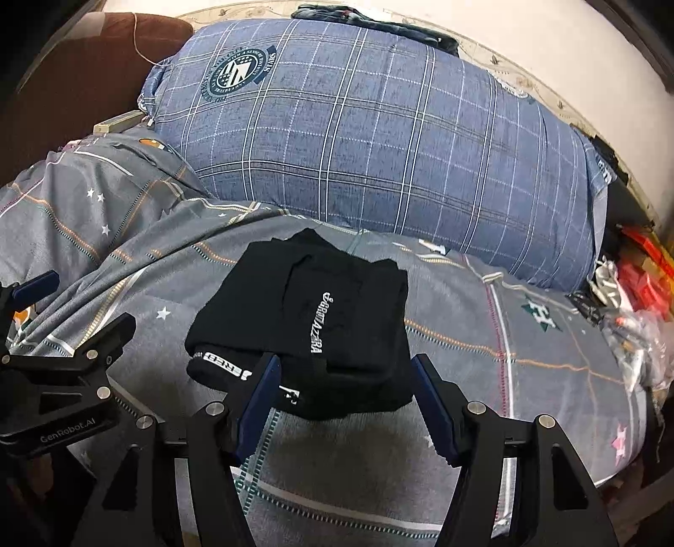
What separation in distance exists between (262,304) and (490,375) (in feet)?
0.825

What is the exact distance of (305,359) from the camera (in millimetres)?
168

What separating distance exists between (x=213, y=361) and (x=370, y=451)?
13.9 centimetres

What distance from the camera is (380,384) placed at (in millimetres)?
178

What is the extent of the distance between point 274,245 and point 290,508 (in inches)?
9.44

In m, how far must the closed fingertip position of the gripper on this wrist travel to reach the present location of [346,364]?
0.050

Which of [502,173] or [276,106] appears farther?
[502,173]

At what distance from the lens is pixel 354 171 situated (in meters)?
0.440

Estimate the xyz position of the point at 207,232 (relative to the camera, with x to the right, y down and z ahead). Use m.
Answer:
(-0.196, -0.084, 0.332)

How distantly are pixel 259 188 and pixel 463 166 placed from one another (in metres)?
0.405

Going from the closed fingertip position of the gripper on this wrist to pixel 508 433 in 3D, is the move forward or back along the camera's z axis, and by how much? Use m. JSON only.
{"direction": "back", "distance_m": 0.064}

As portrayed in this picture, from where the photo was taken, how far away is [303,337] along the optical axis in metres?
0.182

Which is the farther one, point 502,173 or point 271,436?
point 502,173

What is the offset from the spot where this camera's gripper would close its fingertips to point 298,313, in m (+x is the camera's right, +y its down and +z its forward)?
(-0.036, -0.018, 0.069)

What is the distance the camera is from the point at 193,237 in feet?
1.034

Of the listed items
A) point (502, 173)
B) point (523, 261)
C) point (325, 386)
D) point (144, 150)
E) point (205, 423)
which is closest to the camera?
point (205, 423)

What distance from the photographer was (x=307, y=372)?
0.548ft

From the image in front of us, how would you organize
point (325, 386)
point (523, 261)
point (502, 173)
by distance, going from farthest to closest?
point (523, 261) > point (502, 173) > point (325, 386)

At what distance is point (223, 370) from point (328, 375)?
7.6 cm

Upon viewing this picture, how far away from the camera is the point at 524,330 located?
319 millimetres

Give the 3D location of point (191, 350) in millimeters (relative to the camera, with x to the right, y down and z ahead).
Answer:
(-120, 48, 175)

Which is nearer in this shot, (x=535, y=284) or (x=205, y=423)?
(x=205, y=423)

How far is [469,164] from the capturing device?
429mm

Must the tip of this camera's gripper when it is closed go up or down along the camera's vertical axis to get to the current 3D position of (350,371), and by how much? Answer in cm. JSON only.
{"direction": "down", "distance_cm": 2.1}

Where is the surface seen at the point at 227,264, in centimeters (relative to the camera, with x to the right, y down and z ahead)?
(-14.4, -3.1, 29.8)

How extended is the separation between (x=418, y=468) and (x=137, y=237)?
44.4 centimetres

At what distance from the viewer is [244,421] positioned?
7.2 centimetres
